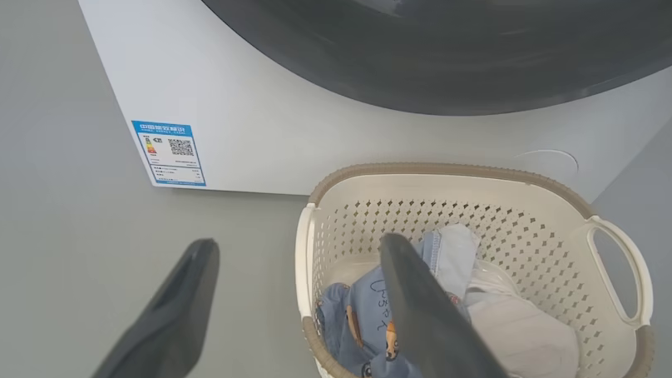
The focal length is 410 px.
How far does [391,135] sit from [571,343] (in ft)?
0.831

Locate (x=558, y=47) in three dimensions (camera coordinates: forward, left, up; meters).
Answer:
(0.311, -0.167, 0.107)

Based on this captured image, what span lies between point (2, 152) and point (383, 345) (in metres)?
0.572

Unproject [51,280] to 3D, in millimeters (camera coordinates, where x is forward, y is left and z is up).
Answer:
(437, 317, -102)

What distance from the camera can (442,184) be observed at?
0.433 meters

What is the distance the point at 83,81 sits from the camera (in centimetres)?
63.5

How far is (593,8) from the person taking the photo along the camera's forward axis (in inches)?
11.51

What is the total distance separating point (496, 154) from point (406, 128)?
111 mm

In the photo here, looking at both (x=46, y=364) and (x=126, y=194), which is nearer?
(x=46, y=364)

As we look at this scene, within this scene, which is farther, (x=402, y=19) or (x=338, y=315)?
(x=338, y=315)

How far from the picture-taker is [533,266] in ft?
1.489

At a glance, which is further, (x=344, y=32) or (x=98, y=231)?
(x=98, y=231)

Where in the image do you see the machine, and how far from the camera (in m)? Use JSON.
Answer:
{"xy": [213, 84], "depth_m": 0.379}

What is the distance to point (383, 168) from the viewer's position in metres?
0.413

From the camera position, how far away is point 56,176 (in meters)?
0.522

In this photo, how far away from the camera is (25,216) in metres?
0.482

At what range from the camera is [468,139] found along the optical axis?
443 mm

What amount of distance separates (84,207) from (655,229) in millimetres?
746
